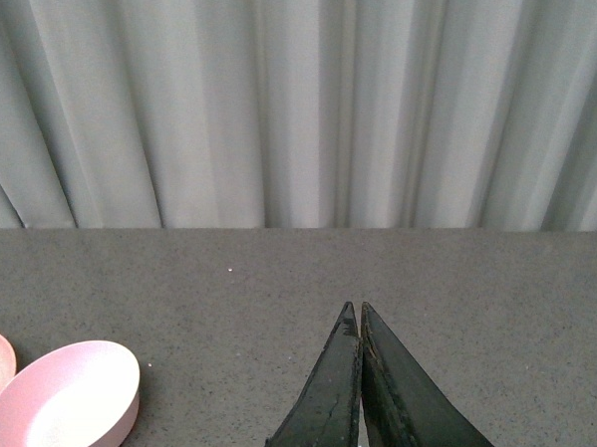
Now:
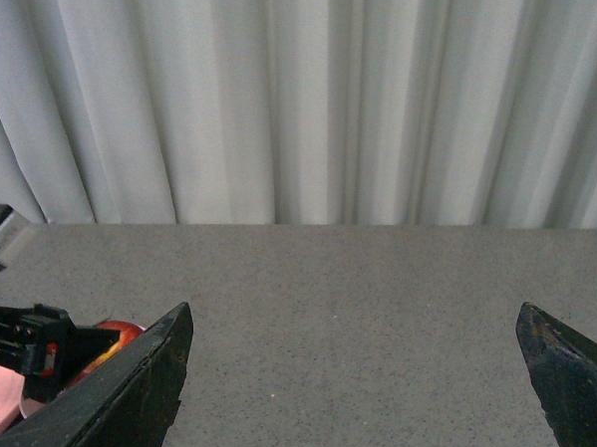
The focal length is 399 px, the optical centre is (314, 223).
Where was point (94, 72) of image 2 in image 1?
[69, 69]
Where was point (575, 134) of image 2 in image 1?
[575, 135]
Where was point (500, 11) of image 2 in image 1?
[500, 6]
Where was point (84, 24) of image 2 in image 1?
[56, 17]
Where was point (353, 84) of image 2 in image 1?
[345, 82]
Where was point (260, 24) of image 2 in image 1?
[247, 18]
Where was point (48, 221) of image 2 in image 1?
[25, 226]
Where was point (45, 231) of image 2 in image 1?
[22, 236]
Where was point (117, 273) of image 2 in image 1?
[97, 282]
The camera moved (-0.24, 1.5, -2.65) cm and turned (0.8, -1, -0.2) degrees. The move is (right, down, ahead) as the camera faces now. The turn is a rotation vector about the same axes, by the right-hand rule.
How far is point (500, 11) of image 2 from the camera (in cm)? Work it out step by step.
Match in image 1: (500, 6)
Lens distortion: small
With the camera's turn undone = (500, 6) rotated by (-0.8, 1, 0.2) degrees = (508, 12)
Parallax in x = 508 - 500 = 8 px, too small to triangulate
Estimated depth: about 53.6 cm
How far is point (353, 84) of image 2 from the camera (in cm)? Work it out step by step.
Match in image 1: (345, 82)
Lens distortion: small
With the camera's turn undone = (345, 82) rotated by (-0.8, 1, 0.2) degrees = (352, 88)
Parallax in y = 88 - 84 = 4 px, too small to triangulate
Estimated depth: about 61.2 cm
